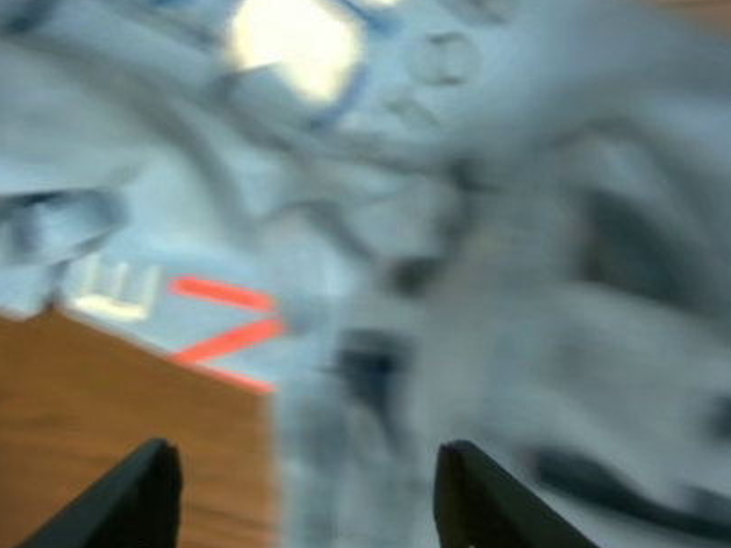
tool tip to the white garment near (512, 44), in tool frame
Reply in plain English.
5.7 cm right, 5.8 cm up and 10.1 cm forward, gripper frame.
